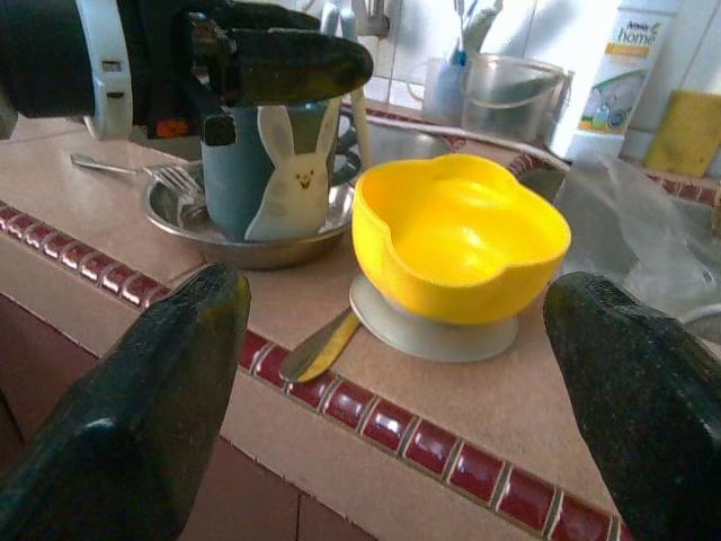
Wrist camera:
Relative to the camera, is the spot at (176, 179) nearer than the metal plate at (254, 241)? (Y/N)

N.

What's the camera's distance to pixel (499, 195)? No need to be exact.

Its depth is about 27 cm.

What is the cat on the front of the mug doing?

It's not a cat on the mug but a white rabbit with a smiling face.

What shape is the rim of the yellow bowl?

Wavy and lobed, like a flower.

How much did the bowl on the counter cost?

I can't tell from the photo.

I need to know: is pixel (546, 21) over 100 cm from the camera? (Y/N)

N.

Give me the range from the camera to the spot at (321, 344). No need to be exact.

I'd say 23 cm.

